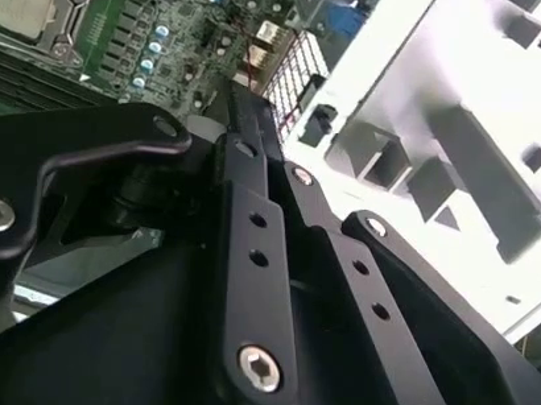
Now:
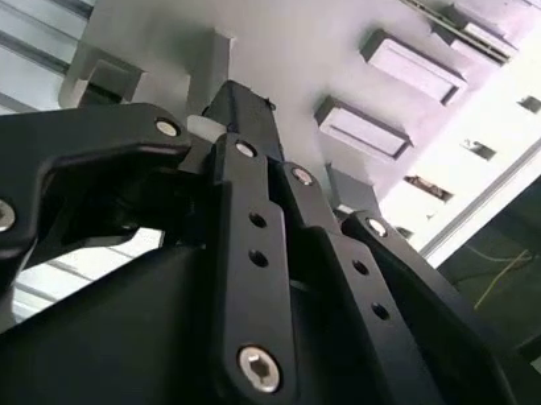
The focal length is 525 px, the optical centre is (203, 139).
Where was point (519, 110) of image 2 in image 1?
out of view
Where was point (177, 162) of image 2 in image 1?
on the gripper
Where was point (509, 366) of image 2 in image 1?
on the gripper
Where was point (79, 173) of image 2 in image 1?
on the gripper
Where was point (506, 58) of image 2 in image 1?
out of view
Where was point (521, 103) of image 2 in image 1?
out of view
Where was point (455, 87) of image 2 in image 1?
out of view
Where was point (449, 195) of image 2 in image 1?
out of view
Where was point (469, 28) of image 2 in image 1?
out of view
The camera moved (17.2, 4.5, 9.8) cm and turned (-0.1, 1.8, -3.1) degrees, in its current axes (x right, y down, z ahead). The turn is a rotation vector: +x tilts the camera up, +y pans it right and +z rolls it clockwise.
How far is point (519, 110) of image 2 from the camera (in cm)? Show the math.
In image 1: out of view, so can't triangulate
Estimated depth: about 31.6 cm
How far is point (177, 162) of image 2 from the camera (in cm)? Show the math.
In image 1: it moves with the camera, so can't triangulate
Estimated depth: about 11.5 cm
